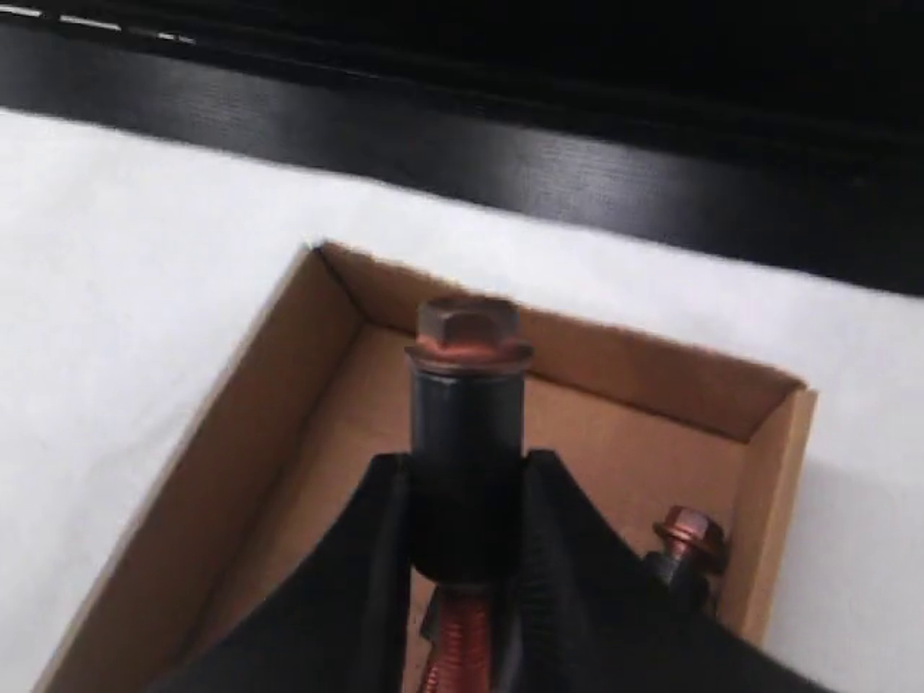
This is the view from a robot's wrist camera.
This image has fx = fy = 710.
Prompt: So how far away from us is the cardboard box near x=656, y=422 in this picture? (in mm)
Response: About 235 millimeters from the camera.

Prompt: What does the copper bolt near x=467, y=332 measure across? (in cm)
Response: 1.5 centimeters wide.

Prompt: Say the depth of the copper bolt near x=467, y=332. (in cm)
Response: 10.5 centimeters from the camera.

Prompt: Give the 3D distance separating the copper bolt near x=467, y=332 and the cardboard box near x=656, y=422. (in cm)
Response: Best guess: 14.8 centimeters.

